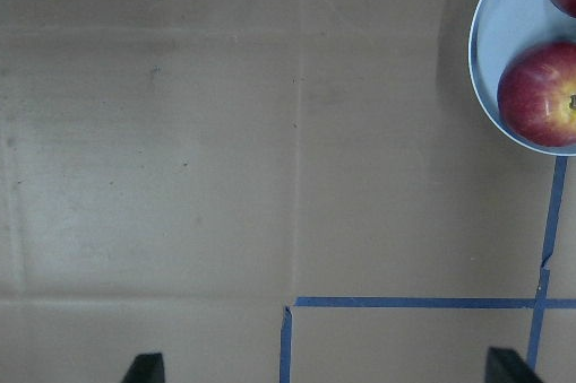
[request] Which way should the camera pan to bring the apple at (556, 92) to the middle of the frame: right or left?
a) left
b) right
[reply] b
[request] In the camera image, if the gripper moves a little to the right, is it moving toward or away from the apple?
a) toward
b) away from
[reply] a
